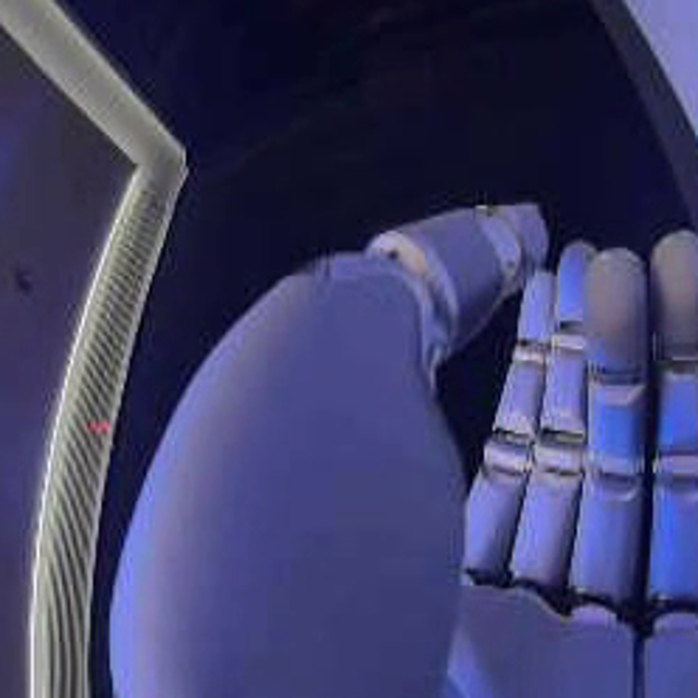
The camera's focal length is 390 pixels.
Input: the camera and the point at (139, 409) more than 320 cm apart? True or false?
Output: False.
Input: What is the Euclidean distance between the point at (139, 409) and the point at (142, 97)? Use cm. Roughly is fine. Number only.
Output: 104
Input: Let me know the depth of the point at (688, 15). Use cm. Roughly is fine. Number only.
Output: 17
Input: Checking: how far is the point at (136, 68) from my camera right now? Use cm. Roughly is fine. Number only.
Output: 129
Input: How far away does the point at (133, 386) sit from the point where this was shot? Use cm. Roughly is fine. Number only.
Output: 158
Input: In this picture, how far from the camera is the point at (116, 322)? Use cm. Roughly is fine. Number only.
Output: 154
